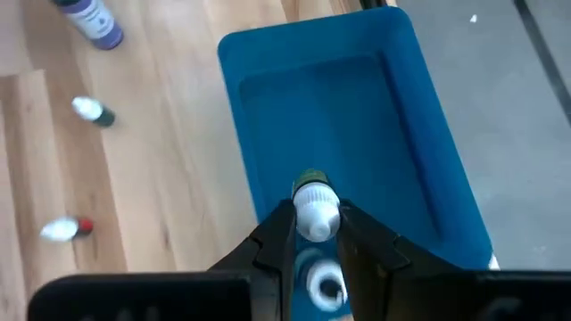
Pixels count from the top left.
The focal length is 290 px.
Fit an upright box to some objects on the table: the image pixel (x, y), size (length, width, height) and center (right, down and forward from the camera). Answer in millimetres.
1. white and red bottle: [63, 228]; [19, 19, 41]; [-192, 60, 258] mm

